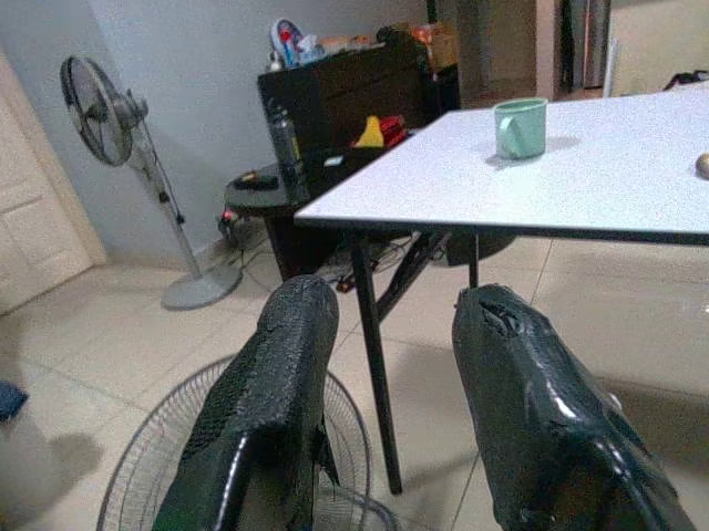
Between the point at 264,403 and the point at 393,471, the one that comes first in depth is the point at 264,403.
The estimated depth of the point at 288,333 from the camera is 0.073m.
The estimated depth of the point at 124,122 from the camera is 1.498m.
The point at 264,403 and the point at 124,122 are 1.708m apart.
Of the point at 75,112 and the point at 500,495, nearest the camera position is the point at 500,495.
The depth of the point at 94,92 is 1.452m.
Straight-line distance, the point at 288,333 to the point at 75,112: 1.775m.
